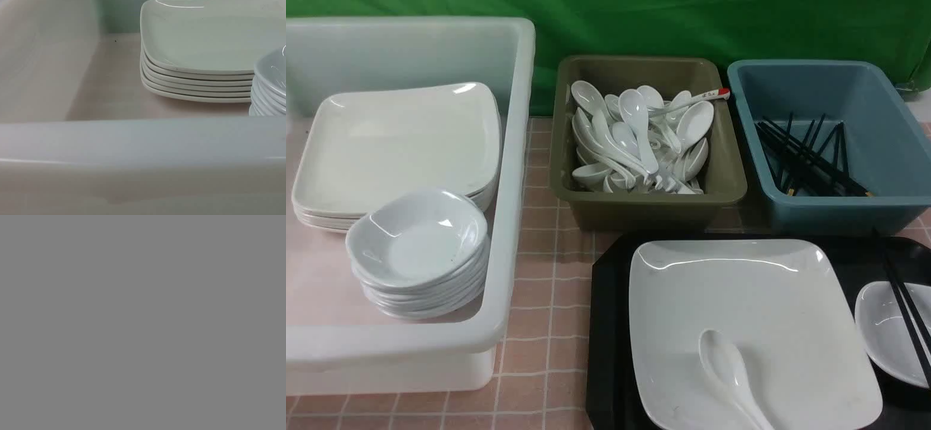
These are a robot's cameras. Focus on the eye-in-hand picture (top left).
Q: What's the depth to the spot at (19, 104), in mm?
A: Depth: 335 mm.
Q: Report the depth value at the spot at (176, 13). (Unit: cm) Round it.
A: Roughly 53 cm.
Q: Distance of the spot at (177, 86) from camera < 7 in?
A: No.
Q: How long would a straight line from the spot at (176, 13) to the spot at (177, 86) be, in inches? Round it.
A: Approximately 8 in.
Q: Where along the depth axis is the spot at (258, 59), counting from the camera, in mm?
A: The spot at (258, 59) sits about 301 mm away.
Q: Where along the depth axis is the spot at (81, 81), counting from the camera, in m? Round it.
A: Looks like 0.49 m.
